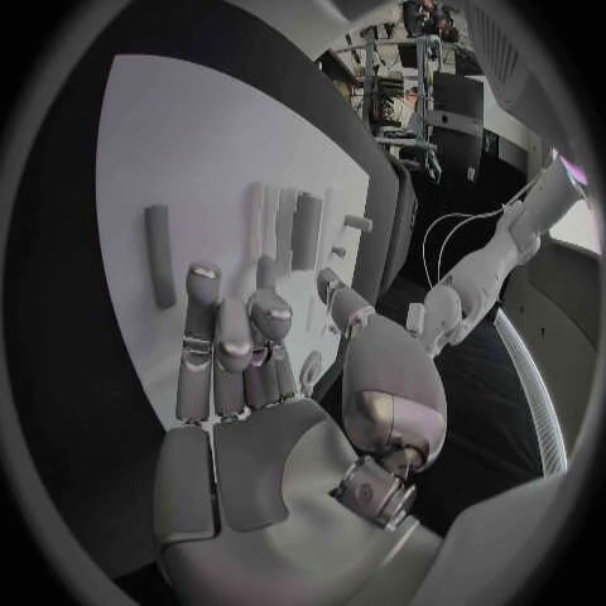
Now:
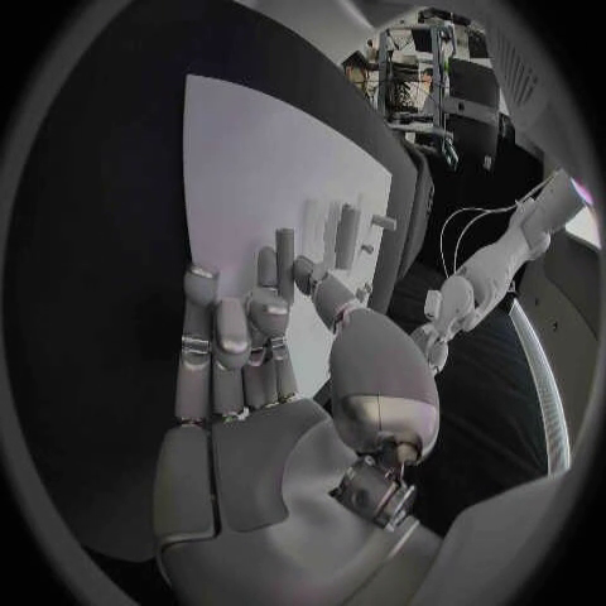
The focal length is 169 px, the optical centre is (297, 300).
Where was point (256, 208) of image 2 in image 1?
[183, 191]
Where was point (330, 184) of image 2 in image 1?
[286, 171]
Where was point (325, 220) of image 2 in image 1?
[279, 212]
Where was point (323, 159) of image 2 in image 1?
[277, 140]
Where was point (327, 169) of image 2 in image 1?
[282, 153]
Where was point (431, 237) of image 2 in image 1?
[413, 252]
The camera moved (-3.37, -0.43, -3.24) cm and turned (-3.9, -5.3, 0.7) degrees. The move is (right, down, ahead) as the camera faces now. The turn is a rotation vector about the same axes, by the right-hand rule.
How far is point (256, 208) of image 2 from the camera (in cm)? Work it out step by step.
In image 1: (183, 191)
Lens distortion: too large to triangulate
Depth ≈ 11.8 cm
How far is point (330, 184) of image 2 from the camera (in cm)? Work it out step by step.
In image 1: (286, 171)
Lens distortion: too large to triangulate
Depth ≈ 16.2 cm
